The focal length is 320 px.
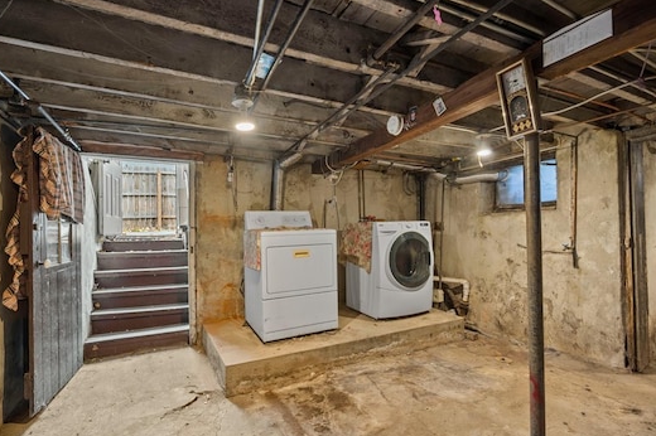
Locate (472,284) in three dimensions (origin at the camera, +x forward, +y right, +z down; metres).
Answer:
(3.99, 1.82, 0.85)

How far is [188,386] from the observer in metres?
2.54

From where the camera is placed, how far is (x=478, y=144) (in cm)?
335

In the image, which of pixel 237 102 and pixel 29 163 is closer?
pixel 237 102

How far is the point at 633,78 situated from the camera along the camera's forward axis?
1936 millimetres

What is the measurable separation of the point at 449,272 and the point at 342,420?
2.83 m

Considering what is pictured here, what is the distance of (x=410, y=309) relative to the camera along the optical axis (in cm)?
355

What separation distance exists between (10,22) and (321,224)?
3.19m

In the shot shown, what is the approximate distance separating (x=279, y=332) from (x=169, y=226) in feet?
21.9

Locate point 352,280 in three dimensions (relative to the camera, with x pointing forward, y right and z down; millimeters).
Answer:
(3889, 301, 780)

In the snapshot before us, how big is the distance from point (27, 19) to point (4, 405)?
235 centimetres

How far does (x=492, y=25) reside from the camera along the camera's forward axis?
4.71 feet

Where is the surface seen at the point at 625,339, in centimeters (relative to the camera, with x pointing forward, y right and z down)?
(265, 249, 103)

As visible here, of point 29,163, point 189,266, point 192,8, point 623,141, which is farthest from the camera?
point 189,266

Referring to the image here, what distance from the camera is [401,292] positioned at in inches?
137

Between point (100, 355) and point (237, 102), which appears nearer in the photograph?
point (237, 102)

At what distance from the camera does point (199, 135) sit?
292 centimetres

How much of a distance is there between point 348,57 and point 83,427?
110 inches

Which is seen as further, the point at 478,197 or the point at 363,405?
the point at 478,197

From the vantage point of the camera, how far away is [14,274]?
209 cm

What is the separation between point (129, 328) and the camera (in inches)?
136

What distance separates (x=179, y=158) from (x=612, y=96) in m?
3.74

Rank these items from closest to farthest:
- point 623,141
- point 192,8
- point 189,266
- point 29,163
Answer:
1. point 192,8
2. point 29,163
3. point 623,141
4. point 189,266
